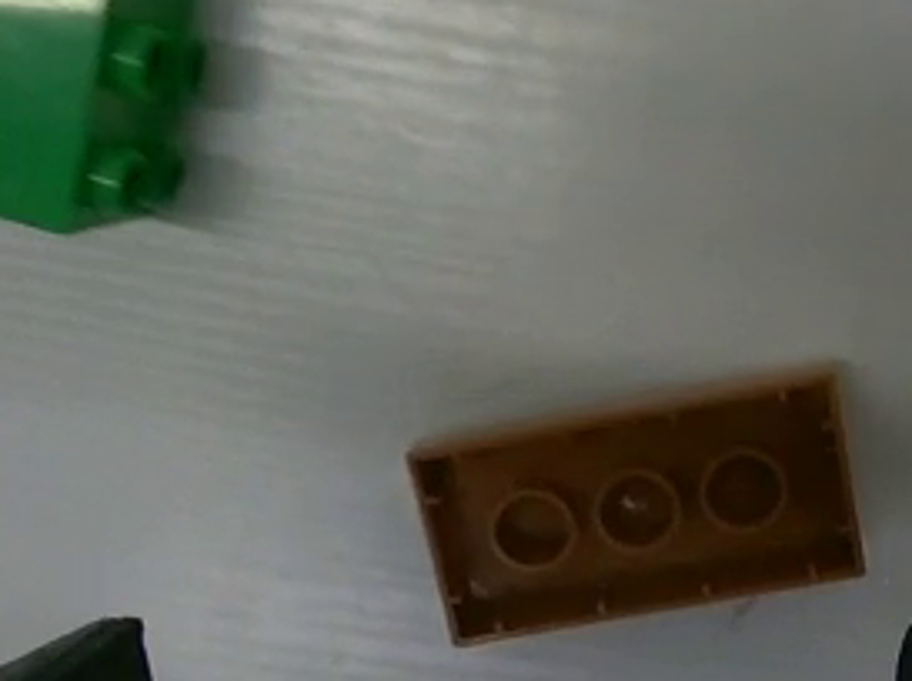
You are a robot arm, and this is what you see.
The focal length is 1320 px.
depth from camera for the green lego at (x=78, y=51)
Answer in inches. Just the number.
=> 6.4
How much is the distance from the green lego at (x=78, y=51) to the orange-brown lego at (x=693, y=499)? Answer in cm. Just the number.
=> 10.4
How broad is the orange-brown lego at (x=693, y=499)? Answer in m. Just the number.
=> 0.032
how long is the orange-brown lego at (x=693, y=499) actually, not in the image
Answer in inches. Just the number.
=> 2.5
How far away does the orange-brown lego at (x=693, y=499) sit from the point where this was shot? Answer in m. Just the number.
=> 0.198
